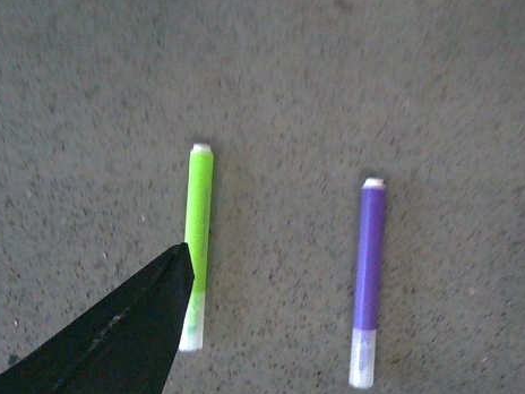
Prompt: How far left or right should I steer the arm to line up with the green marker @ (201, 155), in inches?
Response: Left by 3.6 inches.

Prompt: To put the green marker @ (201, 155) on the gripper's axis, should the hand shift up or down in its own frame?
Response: Down.

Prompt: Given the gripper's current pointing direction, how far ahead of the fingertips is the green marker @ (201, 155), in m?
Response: 0.182 metres.

